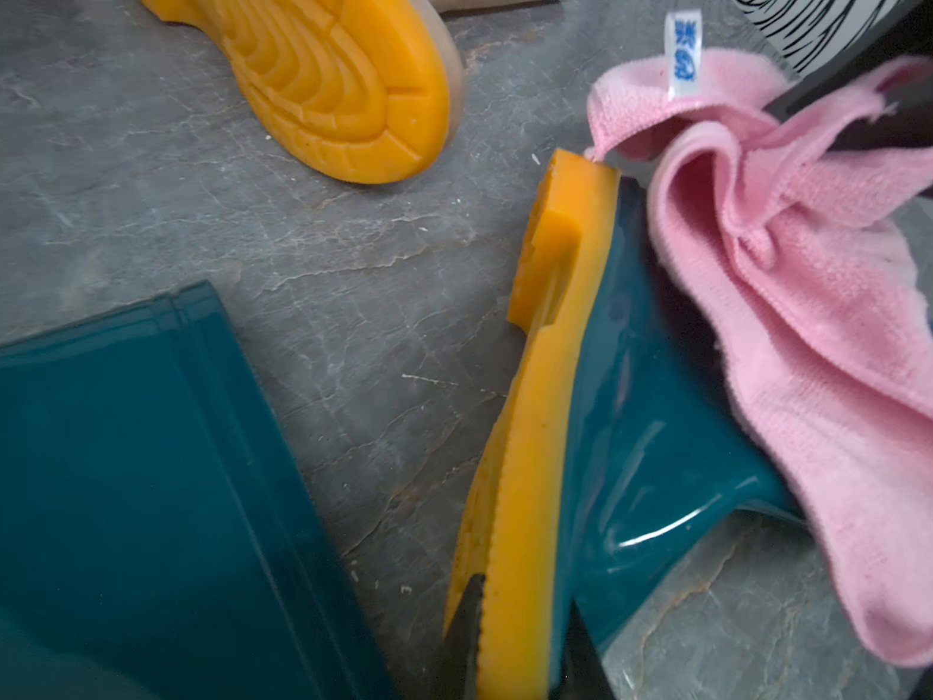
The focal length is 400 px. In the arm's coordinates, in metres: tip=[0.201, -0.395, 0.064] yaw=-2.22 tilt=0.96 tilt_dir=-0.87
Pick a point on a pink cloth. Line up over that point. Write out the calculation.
Pink cloth: pixel (916, 474)
Where the gripper would land: (518, 587)
Offset right in the picture ≈ 0.151 m
Offset up in the picture ≈ 0.032 m
Picture right, in the arm's axes = (cos(yaw), sin(yaw)) = (cos(-2.22), sin(-2.22)) = (-0.605, -0.797)
Picture up, in the arm's axes = (-sin(yaw), cos(yaw)) = (0.797, -0.605)
Move = offset right * picture right + offset up * picture up = 0.151 * (-0.605, -0.797) + 0.032 * (0.797, -0.605) = (-0.066, -0.140) m
Goal = tip + move = (0.201, -0.395) + (-0.066, -0.140) = (0.135, -0.535) m
Distance to move = sqrt((-0.066)^2 + (-0.140)^2) = 0.155 m
Lined up already (within 0.02 m)? 0.155 >= 0.02, so no
